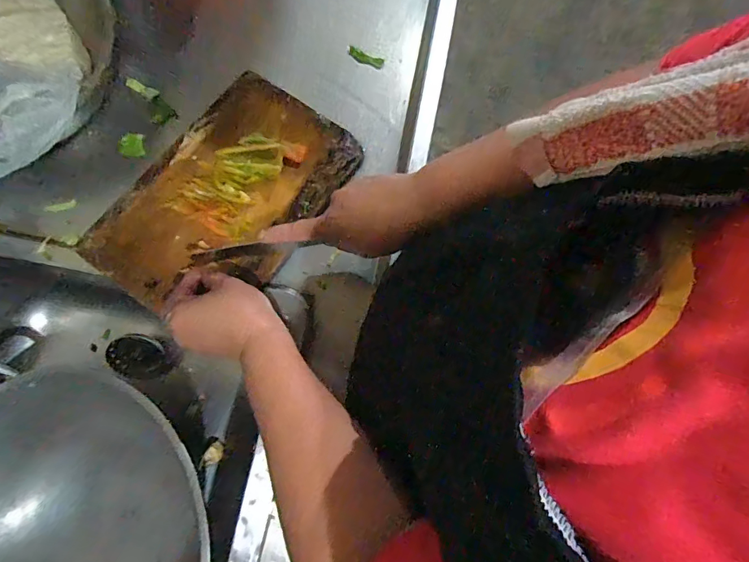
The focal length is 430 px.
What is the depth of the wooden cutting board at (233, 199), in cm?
51.0
